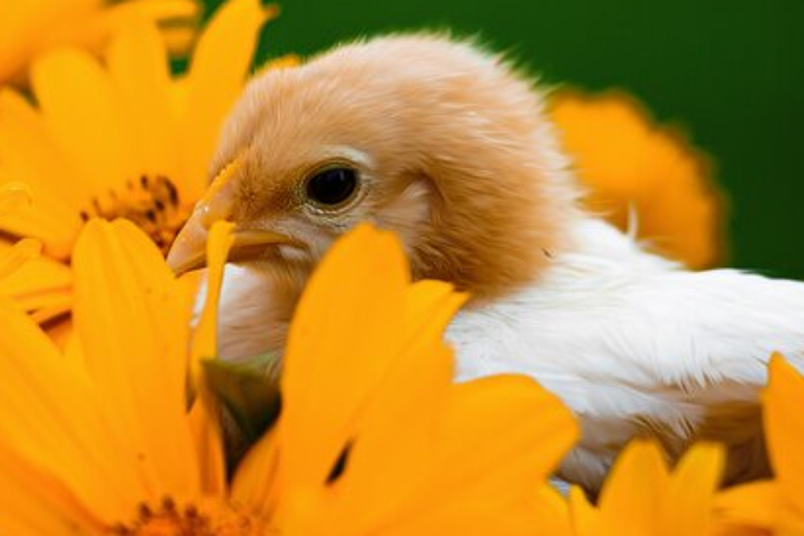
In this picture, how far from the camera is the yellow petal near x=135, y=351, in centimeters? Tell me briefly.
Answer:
Roughly 18.9 centimeters.
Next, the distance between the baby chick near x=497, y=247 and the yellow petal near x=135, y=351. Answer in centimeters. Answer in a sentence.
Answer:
My estimate is 6.1 centimeters.
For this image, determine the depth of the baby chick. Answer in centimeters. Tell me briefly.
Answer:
23.9 centimeters from the camera.
